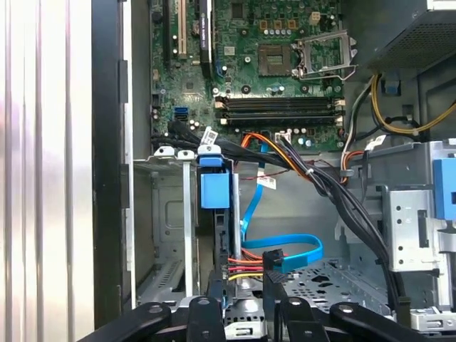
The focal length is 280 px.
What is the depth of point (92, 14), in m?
0.20
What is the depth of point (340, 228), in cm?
31.5
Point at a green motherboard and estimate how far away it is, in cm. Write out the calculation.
Position in the image: (241, 87)
Opposite edges: (151, 76), (336, 76)
Size in the image = 336 - 151 = 185 px
Real size ~ 23.0 cm
Distance from the camera = focal length * real size / size in the image = 280 * 23.0 / 185 = 34.8 cm
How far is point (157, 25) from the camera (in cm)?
36.0
